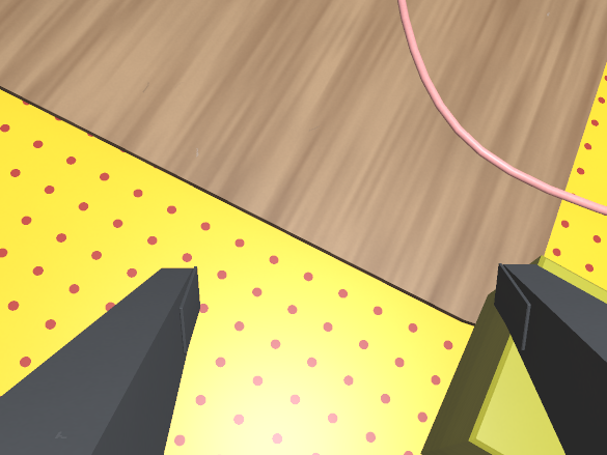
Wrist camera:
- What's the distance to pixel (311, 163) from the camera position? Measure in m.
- Looks like 0.210 m.
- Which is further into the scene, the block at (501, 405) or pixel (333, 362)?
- Pixel (333, 362) is more distant.
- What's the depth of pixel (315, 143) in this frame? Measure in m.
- Pixel (315, 143) sits about 0.213 m away.
